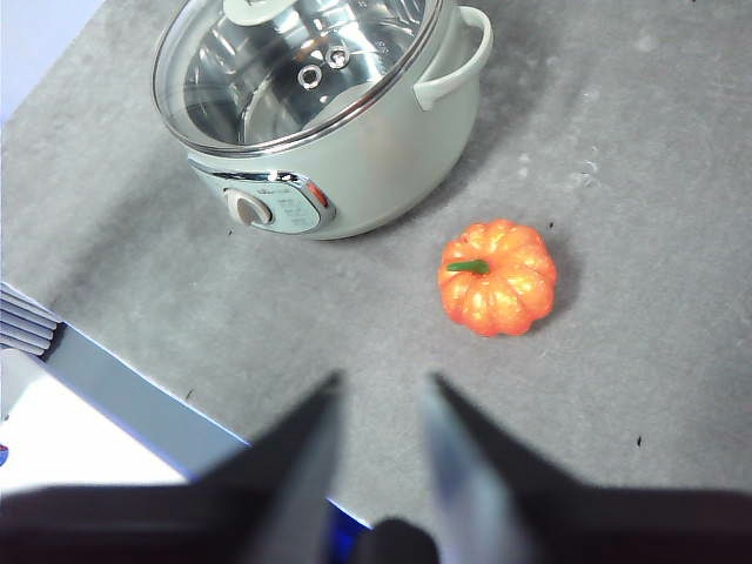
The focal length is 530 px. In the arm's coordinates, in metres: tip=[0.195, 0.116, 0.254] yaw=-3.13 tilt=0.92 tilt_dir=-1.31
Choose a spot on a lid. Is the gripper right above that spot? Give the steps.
Lid: pixel (256, 75)
Going straight down, the gripper lands at: (495, 504)
Error right in the picture ≈ -0.182 m
Error up in the picture ≈ 0.370 m
Picture right, in the arm's axes = (cos(yaw), sin(yaw)) = (cos(-3.13), sin(-3.13)) = (-1.000, -0.012)
Picture up, in the arm's axes = (-sin(yaw), cos(yaw)) = (0.012, -1.000)
Move = error right · picture right + error up · picture up = -0.182 · (-1.000, -0.012) + 0.370 · (0.012, -1.000) = (0.186, -0.368) m
Goal = tip + move = (0.195, 0.116) + (0.186, -0.368) = (0.381, -0.252) m
Distance to move = √(0.186² + (-0.368)²) = 0.412 m
Lined up (within 0.02 m)? 0.412 ≥ 0.02, so no
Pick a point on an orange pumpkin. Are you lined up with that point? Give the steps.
Orange pumpkin: pixel (497, 273)
Going straight down, the gripper lands at: (495, 504)
Error right in the picture ≈ 0.020 m
Error up in the picture ≈ 0.136 m
Picture right, in the arm's axes = (cos(yaw), sin(yaw)) = (cos(-3.13), sin(-3.13)) = (-1.000, -0.012)
Picture up, in the arm's axes = (-sin(yaw), cos(yaw)) = (0.012, -1.000)
Move = error right · picture right + error up · picture up = 0.020 · (-1.000, -0.012) + 0.136 · (0.012, -1.000) = (-0.018, -0.136) m
Goal = tip + move = (0.195, 0.116) + (-0.018, -0.136) = (0.177, -0.020) m
Distance to move = √((-0.018)² + (-0.136)²) = 0.137 m
Lined up (within 0.02 m)? 0.137 ≥ 0.02, so no
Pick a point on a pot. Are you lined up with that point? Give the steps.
Pot: pixel (303, 71)
Going straight down, the gripper lands at: (495, 504)
Error right in the picture ≈ -0.142 m
Error up in the picture ≈ 0.381 m
Picture right, in the arm's axes = (cos(yaw), sin(yaw)) = (cos(-3.13), sin(-3.13)) = (-1.000, -0.012)
Picture up, in the arm's axes = (-sin(yaw), cos(yaw)) = (0.012, -1.000)
Move = error right · picture right + error up · picture up = -0.142 · (-1.000, -0.012) + 0.381 · (0.012, -1.000) = (0.147, -0.379) m
Goal = tip + move = (0.195, 0.116) + (0.147, -0.379) = (0.342, -0.263) m
Distance to move = √(0.147² + (-0.379)²) = 0.407 m
Lined up (within 0.02 m)? 0.407 ≥ 0.02, so no
